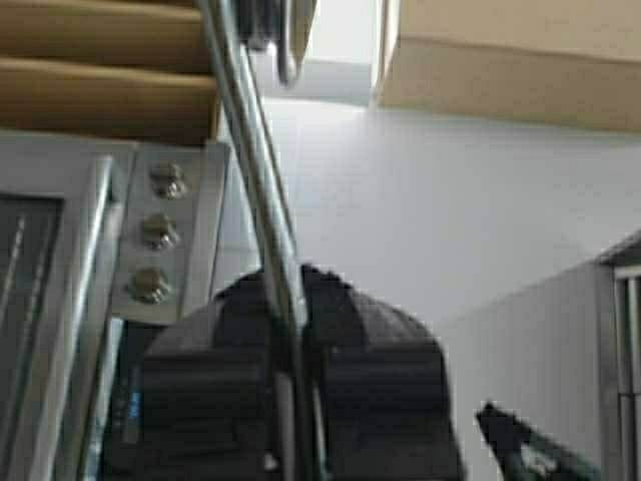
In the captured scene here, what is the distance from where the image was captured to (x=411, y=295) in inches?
57.10

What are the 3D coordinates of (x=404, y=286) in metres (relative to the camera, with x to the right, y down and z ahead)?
(0.182, 0.054, 1.454)

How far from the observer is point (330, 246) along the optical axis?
1.46 meters

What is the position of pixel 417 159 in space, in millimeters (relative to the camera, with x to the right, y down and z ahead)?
(220, -234, 1520)

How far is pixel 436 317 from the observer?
1.44 metres

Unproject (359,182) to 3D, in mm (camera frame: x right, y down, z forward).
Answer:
(85, -178, 1497)

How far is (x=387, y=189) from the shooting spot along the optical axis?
4.915 ft

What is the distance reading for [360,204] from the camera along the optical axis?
1486 millimetres

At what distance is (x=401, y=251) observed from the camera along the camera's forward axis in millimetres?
1471

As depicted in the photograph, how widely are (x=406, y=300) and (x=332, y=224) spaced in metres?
0.23

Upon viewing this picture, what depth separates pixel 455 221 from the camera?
1492 mm

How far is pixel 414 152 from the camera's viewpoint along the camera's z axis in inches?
59.98

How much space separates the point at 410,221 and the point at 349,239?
145mm

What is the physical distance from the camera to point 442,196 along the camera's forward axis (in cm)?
150.4
